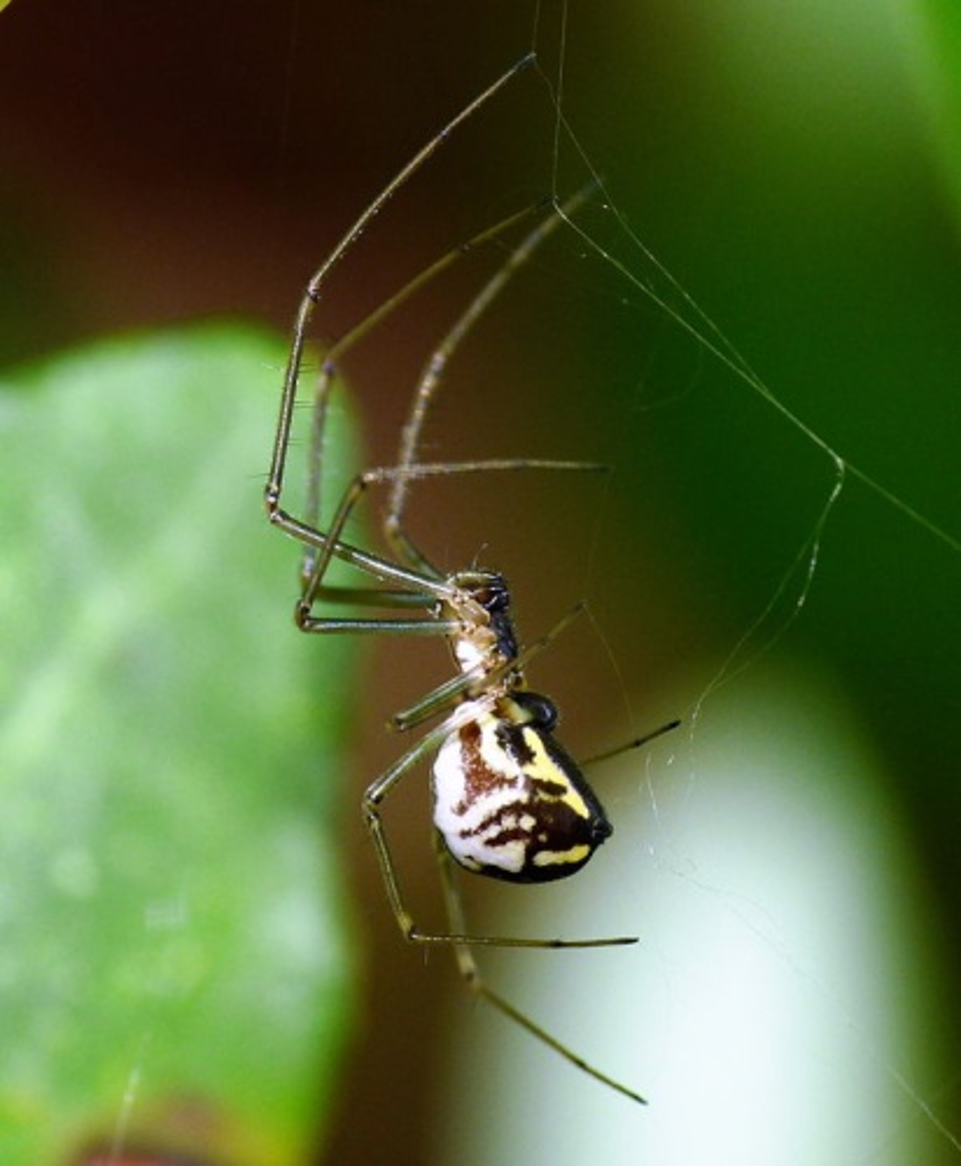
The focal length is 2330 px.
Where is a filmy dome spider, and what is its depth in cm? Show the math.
Position in the image: (488, 693)
Edges: (383, 190), (565, 1057)
Size in the image = √((565 - 383)² + (1057 - 190)²) = 886 px
Actual size ≈ 1.7 cm
Distance = focal length · actual size / size in the image = 2330 · 1.7 / 886 = 4.5 cm
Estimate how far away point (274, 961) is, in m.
0.043
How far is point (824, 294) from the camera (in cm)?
4.4
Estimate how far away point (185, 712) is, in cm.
4.3
